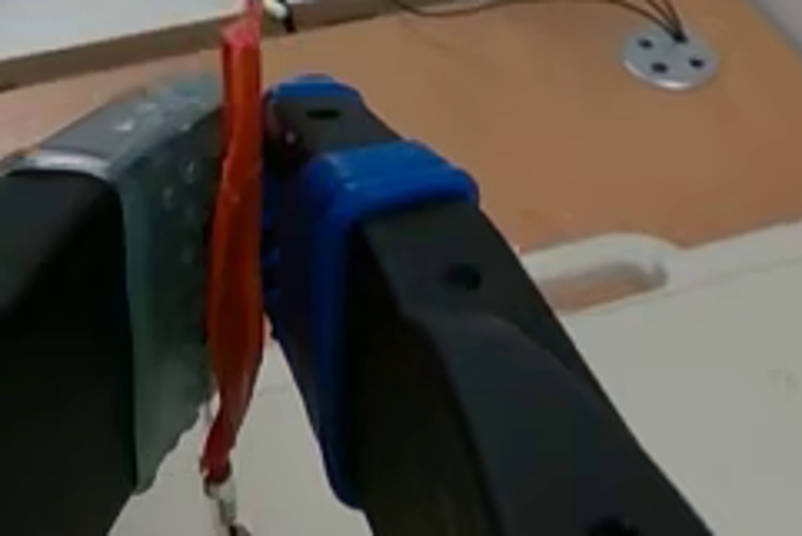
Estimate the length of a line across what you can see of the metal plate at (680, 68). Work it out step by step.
Physical size ≈ 7.3 cm
Edge pixels: (624, 47), (717, 72)
Apparent size = sqrt((717 - 624)^2 + (72 - 47)^2) = 96 px
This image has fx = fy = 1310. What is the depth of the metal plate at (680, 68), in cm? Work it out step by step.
Depth = focal length * physical size / apparent size = 1310 * 7.3 / 96 = 99.6 cm
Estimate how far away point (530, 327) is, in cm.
8.7
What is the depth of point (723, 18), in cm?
104.5
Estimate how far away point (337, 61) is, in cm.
99.3
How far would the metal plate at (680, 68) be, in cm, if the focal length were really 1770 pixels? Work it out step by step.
Depth = focal length * physical size / apparent size = 1770 * 7.3 / 96 = 134.6 cm
